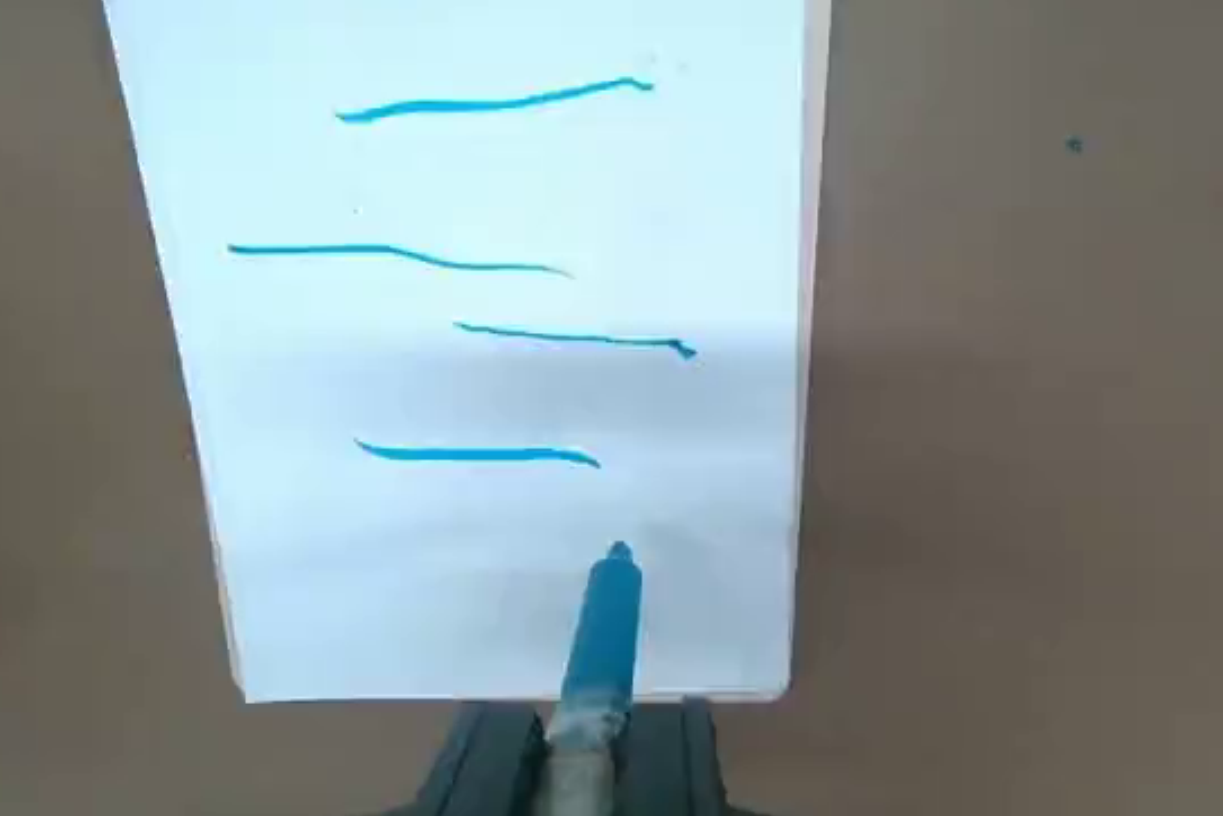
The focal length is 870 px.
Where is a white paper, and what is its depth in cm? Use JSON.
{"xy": [379, 578], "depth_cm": 33.4}
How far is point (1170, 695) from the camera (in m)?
0.349
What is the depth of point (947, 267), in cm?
29.7
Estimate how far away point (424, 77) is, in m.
0.278
